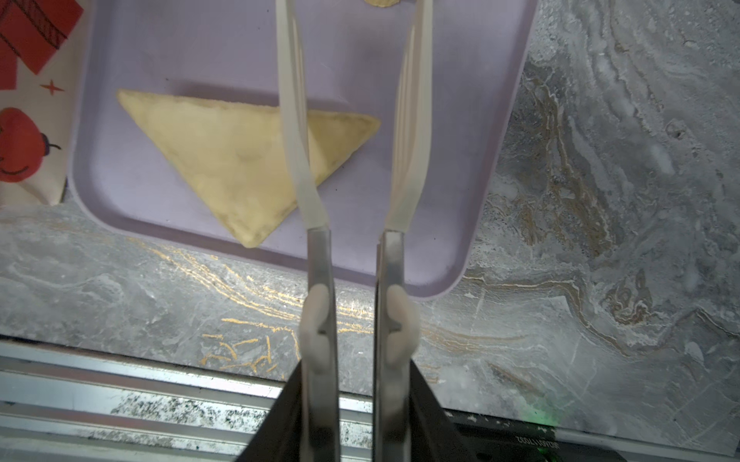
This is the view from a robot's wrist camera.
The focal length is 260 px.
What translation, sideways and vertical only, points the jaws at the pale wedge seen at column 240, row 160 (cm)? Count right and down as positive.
(-6.7, -5.6)
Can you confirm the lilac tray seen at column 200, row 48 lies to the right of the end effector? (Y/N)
N.
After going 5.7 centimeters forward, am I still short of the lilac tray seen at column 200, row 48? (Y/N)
Y.
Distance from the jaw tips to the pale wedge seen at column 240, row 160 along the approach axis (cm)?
7.2
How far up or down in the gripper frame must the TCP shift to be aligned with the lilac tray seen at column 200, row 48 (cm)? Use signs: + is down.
-10.9
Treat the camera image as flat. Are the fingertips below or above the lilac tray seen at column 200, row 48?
Below.
